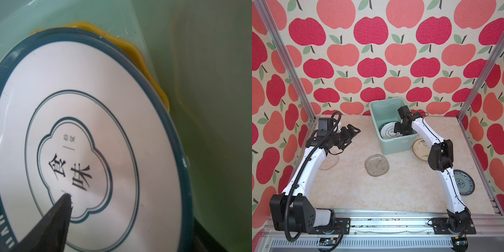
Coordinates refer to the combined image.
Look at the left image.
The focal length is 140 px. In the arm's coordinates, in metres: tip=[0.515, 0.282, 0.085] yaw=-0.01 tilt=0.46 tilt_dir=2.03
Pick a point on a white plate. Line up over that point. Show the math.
White plate: pixel (87, 130)
Going straight down, the gripper lands at: (115, 200)
Gap right in the picture: about -0.019 m
Gap up in the picture: about 0.044 m
Picture right, in the arm's axes = (cos(yaw), sin(yaw)) = (cos(-0.01), sin(-0.01)) = (1.000, -0.010)
Picture up, in the arm's axes = (-sin(yaw), cos(yaw)) = (0.010, 1.000)
Move = gap right * picture right + gap up * picture up = -0.019 * (1.000, -0.010) + 0.044 * (0.010, 1.000) = (-0.019, 0.044) m
Target = tip + move = (0.515, 0.282) + (-0.019, 0.044) = (0.496, 0.326) m
Length of the move = sqrt((-0.019)^2 + 0.044^2) = 0.048 m
Lined up already (within 0.02 m)? 0.048 >= 0.02, so no
